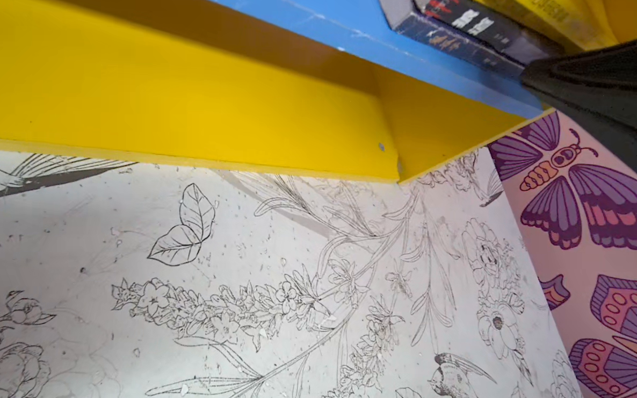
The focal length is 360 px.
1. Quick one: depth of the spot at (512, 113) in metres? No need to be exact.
Estimated at 0.35 m.
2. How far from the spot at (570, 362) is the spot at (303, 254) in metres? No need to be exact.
I'd say 0.55 m.
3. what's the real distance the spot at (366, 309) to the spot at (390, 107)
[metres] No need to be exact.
It comes to 0.23 m.
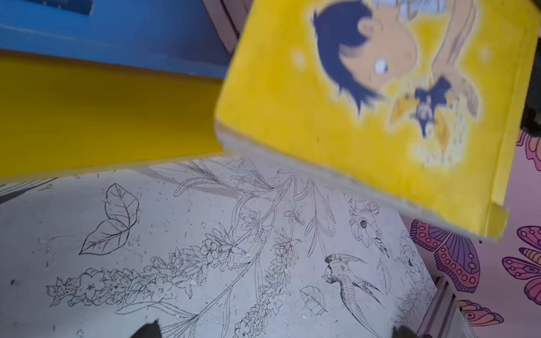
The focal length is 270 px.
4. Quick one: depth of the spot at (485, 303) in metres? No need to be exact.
Estimated at 0.58 m.
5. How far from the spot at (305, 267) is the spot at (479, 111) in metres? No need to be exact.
I'd say 0.28 m.
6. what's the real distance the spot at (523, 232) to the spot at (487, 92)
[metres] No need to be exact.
It comes to 0.57 m.
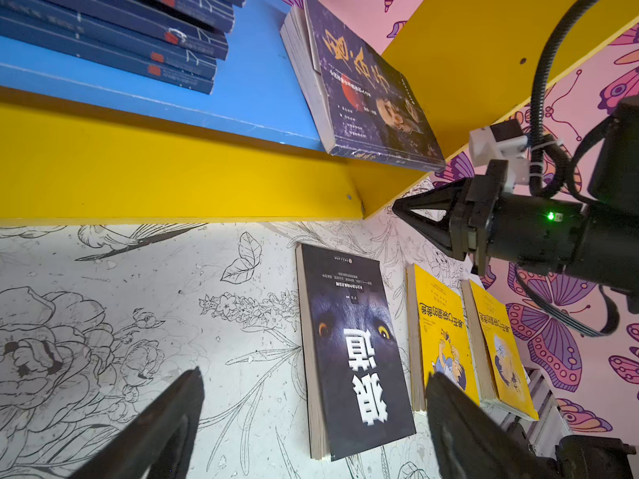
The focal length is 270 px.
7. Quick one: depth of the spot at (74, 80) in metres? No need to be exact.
Estimated at 0.13 m.
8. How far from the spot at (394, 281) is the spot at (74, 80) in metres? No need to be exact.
I'd say 0.43 m.
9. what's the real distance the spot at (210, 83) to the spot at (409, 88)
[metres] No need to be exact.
It comes to 0.31 m.
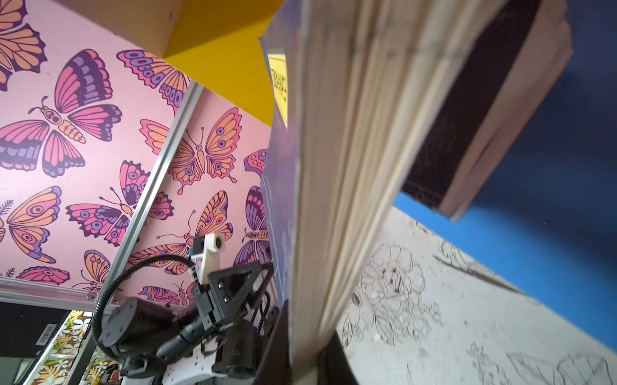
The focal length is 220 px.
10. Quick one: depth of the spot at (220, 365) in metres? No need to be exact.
Estimated at 0.40 m.
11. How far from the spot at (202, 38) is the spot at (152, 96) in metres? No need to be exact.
I'd say 0.39 m.
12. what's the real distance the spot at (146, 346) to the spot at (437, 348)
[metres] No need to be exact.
It comes to 0.38 m.
